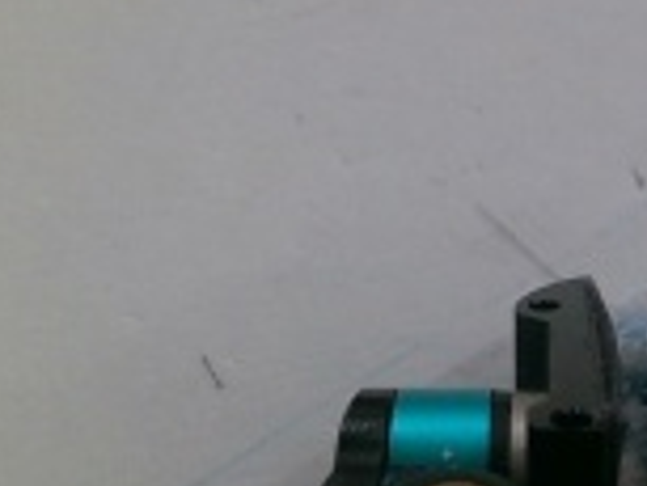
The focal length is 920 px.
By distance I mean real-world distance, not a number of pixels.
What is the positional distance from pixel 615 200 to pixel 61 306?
77mm

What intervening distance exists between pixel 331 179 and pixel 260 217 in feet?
0.039

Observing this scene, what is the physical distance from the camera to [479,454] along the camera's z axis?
0.258ft

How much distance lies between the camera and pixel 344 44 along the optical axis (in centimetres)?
15.5

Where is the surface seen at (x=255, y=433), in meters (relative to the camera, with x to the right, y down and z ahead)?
(-0.008, 0.023, 0.115)

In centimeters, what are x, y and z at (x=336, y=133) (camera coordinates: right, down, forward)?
(0.3, -1.6, 14.3)

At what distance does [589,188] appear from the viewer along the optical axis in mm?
132

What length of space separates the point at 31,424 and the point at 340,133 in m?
0.059

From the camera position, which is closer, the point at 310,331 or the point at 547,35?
the point at 310,331

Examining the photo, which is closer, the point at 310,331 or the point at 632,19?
the point at 310,331

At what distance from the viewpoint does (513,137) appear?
0.139m

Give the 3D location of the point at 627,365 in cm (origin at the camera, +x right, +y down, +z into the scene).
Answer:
(3.3, 1.3, 9.5)

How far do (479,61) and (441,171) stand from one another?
0.024m

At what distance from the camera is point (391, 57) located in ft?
0.497

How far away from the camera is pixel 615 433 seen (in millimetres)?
76

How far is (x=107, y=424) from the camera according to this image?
11.8cm

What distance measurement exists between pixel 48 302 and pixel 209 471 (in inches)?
1.32

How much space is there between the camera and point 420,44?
0.153 metres

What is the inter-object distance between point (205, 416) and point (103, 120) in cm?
5.3

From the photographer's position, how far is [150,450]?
0.378 ft

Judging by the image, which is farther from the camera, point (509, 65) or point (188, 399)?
point (509, 65)
